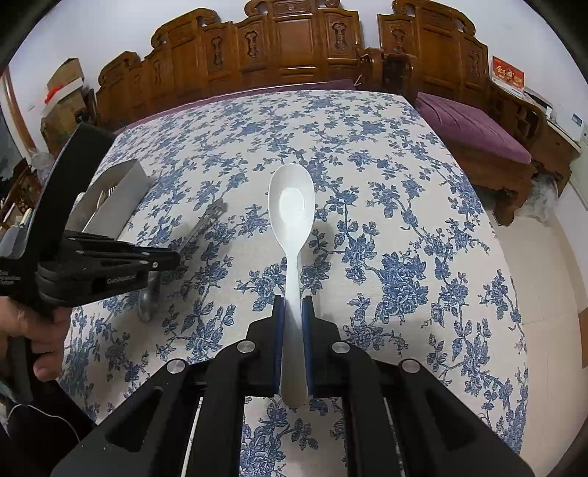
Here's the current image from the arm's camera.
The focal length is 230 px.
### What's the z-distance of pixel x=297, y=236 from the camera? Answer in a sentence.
Pixel x=297, y=236 is at a depth of 14.8 centimetres.

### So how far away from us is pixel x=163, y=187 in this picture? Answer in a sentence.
The camera sees pixel x=163, y=187 at a depth of 31.6 centimetres.

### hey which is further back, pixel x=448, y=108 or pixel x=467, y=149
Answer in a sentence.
Comparing pixel x=467, y=149 and pixel x=448, y=108, the more distant object is pixel x=448, y=108.

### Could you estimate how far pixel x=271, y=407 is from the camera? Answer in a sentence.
The picture puts pixel x=271, y=407 at a depth of 13.3 centimetres.

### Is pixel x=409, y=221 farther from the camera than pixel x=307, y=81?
no

